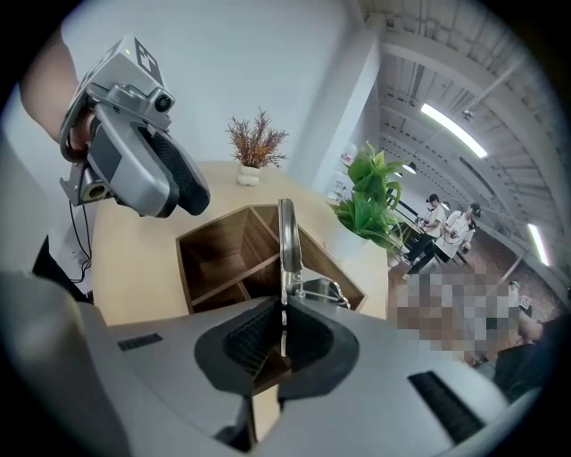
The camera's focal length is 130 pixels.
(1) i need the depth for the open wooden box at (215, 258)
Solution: ~21.7 centimetres
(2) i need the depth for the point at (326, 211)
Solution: ~61.6 centimetres
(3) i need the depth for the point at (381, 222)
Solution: ~25.0 centimetres
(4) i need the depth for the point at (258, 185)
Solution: ~59.1 centimetres
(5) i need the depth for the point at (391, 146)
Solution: ~341.1 centimetres
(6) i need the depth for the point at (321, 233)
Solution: ~44.1 centimetres
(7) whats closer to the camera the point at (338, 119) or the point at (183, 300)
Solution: The point at (183, 300)
